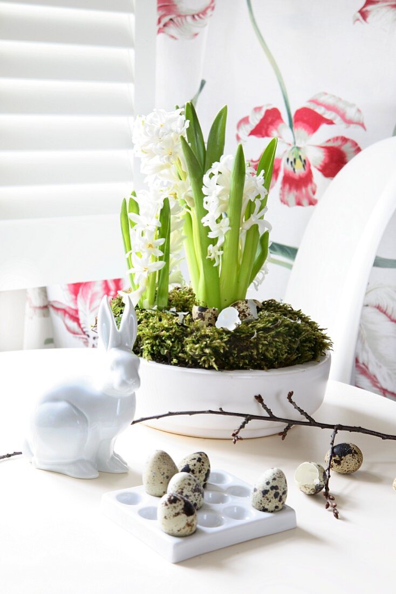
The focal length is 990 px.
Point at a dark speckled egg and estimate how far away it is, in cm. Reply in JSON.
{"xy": [177, 515], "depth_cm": 69.7}
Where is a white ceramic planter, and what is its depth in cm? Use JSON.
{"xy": [227, 397], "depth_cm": 88.7}
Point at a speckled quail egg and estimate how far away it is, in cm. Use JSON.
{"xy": [158, 473], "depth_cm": 75.6}
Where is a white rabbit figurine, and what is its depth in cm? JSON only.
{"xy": [89, 408], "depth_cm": 80.2}
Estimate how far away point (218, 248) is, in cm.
96.8
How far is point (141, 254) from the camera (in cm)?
97.5
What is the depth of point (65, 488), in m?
0.804
